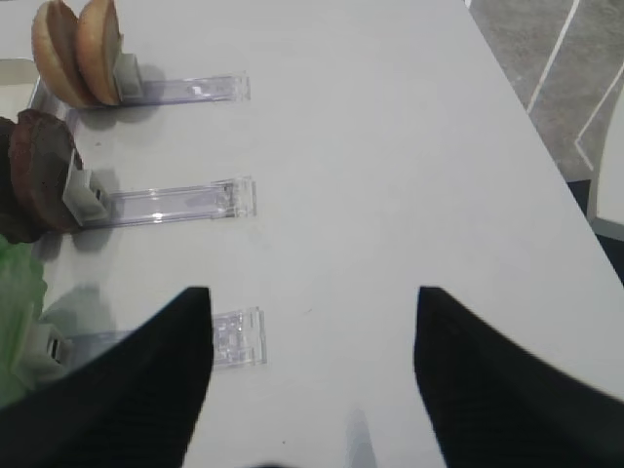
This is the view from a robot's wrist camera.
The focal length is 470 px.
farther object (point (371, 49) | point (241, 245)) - point (371, 49)
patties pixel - (39, 171)
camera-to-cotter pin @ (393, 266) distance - not in view
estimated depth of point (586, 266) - 14 in
